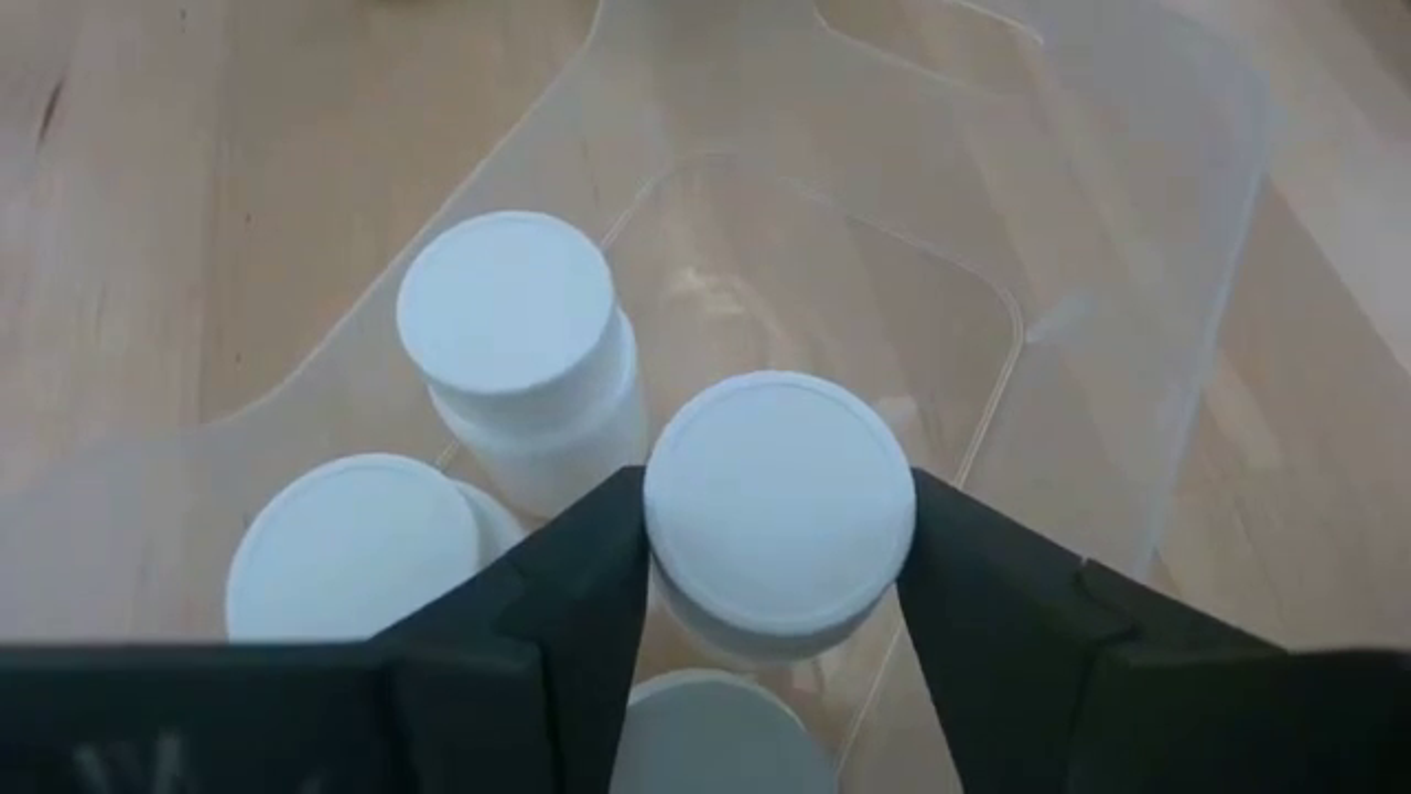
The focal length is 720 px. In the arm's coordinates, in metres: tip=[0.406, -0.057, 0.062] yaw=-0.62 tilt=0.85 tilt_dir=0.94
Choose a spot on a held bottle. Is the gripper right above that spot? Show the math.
Held bottle: at (777, 514)
Where the gripper would land: (774, 519)
Gap right in the image: about -0.001 m
Gap up in the image: about -0.003 m
Image right, in the arm's axes = (cos(yaw), sin(yaw)) = (cos(-0.62), sin(-0.62)) = (0.814, -0.581)
Image up, in the arm's axes = (-sin(yaw), cos(yaw)) = (0.581, 0.814)
Move = gap right * image right + gap up * image up = -0.001 * (0.814, -0.581) + (-0.003) * (0.581, 0.814) = (-0.003, -0.002) m
New position = tip + move = (0.406, -0.057) + (-0.003, -0.002) = (0.403, -0.059) m
Length of the move = sqrt((-0.003)^2 + (-0.002)^2) = 0.004 m
Lined up (within 0.02 m)? 0.004 < 0.02, so yes
